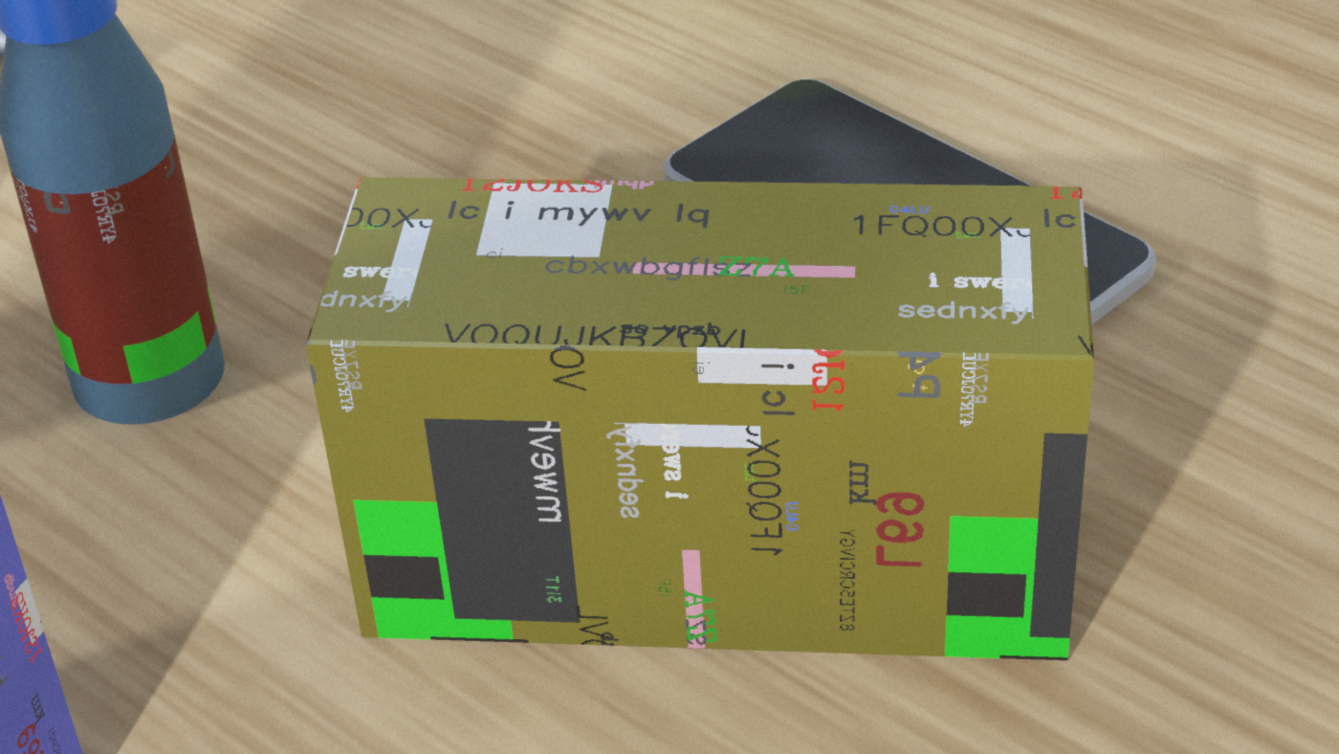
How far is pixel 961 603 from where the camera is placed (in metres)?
0.56

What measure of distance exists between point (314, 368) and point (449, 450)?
37mm

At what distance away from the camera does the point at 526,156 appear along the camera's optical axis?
0.75m

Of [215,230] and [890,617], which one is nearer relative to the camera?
[890,617]

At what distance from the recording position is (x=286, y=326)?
691 mm

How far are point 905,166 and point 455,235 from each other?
20.8 cm

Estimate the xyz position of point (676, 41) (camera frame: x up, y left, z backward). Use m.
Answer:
(0.114, -0.002, -0.799)

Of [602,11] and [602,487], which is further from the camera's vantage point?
[602,11]

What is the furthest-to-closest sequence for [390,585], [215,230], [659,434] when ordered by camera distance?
[215,230], [390,585], [659,434]

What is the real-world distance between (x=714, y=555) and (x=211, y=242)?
0.777 ft

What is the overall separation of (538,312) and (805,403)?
6.4cm

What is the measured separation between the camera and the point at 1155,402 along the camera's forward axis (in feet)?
2.12

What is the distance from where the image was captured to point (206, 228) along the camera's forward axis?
73.0cm

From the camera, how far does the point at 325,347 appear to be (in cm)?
53.1

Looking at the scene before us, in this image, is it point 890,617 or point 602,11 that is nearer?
point 890,617

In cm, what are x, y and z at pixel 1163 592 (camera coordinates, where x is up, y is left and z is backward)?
(-5.4, -12.4, -59.2)

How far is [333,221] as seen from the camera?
28.72 inches

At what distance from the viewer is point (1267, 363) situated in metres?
0.66

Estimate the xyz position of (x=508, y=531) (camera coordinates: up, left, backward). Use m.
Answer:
(-0.037, 0.038, -0.563)

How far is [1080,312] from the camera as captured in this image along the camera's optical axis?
0.53 m

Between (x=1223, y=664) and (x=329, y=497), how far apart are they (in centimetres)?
23.7

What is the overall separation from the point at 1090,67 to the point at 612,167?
0.16 m

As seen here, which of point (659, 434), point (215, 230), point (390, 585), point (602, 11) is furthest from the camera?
point (602, 11)
